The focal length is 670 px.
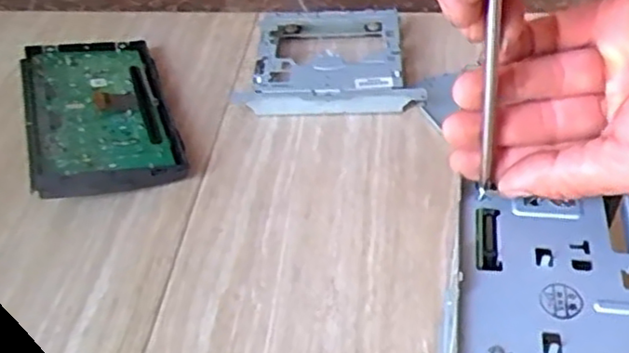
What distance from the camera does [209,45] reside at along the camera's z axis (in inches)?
27.73

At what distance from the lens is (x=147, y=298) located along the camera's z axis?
0.478 metres

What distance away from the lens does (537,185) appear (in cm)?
28.5

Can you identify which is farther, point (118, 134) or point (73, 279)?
point (118, 134)

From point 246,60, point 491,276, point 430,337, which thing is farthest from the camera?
point 246,60

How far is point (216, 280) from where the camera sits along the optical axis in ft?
1.598

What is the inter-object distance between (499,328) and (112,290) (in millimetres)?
308

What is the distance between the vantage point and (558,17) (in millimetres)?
297

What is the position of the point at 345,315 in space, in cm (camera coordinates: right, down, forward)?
(2.2, 9.6, 46.3)

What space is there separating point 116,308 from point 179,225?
0.271ft

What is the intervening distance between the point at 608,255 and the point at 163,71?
48.6 centimetres

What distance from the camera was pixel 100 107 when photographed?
1.926 feet

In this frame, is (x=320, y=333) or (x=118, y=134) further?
(x=118, y=134)

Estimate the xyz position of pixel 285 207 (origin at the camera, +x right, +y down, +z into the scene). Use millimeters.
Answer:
(-23, 25, 533)

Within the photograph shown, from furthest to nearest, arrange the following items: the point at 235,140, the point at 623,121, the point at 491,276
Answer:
the point at 235,140, the point at 491,276, the point at 623,121

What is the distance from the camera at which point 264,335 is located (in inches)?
18.04

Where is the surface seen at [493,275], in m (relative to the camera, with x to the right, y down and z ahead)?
(0.076, 0.042, 0.287)

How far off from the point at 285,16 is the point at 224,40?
0.071m

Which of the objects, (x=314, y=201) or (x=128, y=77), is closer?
(x=314, y=201)

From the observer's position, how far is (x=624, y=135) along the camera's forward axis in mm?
251

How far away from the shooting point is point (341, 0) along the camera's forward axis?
76.7cm

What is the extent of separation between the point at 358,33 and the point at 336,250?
0.289 meters

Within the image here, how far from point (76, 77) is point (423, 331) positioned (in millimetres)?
383
